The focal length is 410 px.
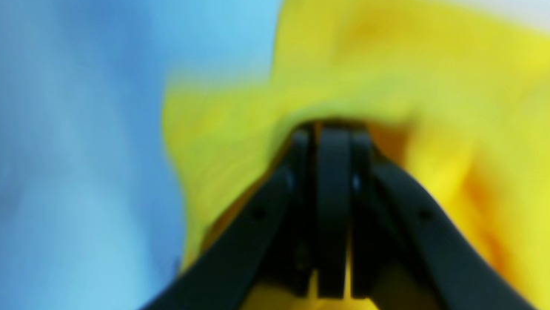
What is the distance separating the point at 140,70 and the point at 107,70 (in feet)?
0.05

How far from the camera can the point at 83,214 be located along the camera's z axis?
0.673ft

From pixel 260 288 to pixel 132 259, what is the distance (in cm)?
14.4

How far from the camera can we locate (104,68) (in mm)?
196

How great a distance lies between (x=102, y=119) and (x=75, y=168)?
2.8 centimetres

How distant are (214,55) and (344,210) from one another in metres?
0.11

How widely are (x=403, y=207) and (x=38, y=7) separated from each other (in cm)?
19.6

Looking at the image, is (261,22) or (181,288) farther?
(261,22)

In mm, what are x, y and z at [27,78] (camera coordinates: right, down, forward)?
(-113, -35, 212)

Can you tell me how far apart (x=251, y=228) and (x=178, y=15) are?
0.13 meters

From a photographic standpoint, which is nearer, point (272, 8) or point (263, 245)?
point (263, 245)

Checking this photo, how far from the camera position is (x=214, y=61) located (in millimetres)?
176

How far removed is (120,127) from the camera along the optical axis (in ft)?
0.64

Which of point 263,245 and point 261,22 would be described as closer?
point 263,245

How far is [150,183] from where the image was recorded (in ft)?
0.64

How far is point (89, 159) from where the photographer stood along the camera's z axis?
0.662 ft

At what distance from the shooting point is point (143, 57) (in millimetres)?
189

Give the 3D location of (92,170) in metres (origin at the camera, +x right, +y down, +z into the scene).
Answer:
(-0.082, 0.008, 0.202)

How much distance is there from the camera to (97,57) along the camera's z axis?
0.20m

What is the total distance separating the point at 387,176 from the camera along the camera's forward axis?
0.09 metres

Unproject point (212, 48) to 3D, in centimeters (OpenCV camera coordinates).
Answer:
(-2.4, -4.3, 17.6)
